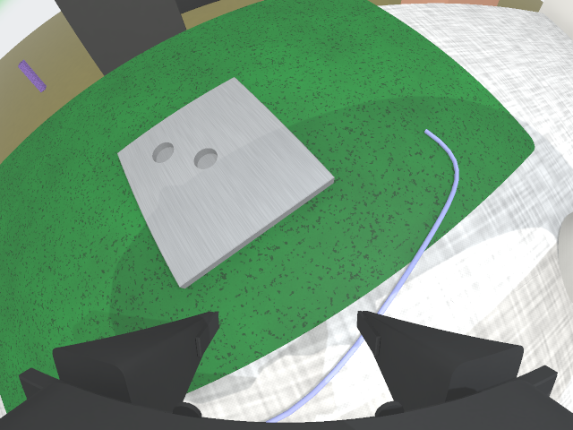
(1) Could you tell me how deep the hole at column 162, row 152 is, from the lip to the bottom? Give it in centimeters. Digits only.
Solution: 0.6
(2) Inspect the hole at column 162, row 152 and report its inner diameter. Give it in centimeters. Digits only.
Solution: 1.8
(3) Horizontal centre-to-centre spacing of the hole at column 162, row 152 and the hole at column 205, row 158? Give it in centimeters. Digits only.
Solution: 3.6
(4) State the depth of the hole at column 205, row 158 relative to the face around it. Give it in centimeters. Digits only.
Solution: 0.7
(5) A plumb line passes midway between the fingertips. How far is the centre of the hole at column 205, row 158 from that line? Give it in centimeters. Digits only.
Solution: 11.6
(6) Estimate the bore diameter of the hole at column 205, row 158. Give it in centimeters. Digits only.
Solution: 1.7
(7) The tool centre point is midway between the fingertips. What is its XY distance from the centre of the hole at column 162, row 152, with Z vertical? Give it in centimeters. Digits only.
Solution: 14.2
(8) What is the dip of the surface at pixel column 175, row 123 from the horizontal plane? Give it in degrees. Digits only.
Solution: 0
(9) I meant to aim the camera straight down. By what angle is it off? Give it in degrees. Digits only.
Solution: 21
